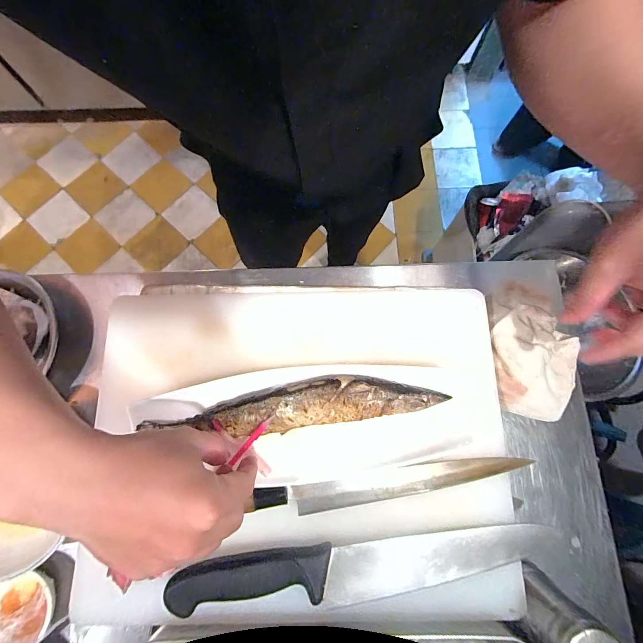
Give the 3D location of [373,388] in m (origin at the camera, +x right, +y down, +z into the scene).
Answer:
(0.048, 0.061, 0.285)

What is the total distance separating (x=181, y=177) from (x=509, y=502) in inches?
58.47

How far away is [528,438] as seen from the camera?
0.34 metres

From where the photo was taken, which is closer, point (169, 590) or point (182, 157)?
point (169, 590)

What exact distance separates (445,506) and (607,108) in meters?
0.36

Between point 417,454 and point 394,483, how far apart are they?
1.34 inches

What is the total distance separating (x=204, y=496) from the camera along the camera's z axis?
0.19 meters

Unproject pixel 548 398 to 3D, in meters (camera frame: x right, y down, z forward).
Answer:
(0.235, 0.080, 0.323)

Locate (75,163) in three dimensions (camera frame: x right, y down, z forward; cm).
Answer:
(-100.3, -64.7, 127.7)

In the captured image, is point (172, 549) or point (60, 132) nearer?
point (172, 549)

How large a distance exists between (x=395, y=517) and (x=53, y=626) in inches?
13.35

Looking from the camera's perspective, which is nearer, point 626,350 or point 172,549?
point 172,549

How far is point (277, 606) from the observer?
0.26 m

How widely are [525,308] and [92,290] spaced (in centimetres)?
50.7

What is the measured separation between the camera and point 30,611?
290 mm

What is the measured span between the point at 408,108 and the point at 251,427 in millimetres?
409

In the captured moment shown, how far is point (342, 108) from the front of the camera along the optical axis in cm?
41.3

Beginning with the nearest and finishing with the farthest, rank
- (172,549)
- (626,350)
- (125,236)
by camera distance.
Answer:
(172,549) → (626,350) → (125,236)

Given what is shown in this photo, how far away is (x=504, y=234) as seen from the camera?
775mm

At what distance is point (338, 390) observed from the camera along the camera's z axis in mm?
283

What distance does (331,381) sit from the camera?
0.943 ft

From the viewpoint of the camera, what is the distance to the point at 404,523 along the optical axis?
283 millimetres

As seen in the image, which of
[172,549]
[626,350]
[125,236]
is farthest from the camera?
[125,236]
